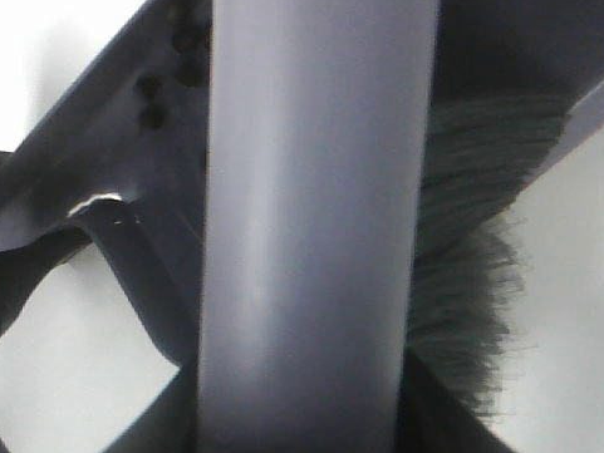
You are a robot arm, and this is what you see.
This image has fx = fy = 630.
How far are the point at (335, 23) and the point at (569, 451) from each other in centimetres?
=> approx. 14.0 centimetres
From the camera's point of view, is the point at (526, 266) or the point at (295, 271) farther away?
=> the point at (526, 266)
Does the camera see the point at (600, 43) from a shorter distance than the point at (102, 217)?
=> yes
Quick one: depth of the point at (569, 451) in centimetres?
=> approx. 16.8 centimetres
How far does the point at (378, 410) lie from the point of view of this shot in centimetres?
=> approx. 9.0 centimetres
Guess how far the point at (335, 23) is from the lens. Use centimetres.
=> approx. 8.0 centimetres
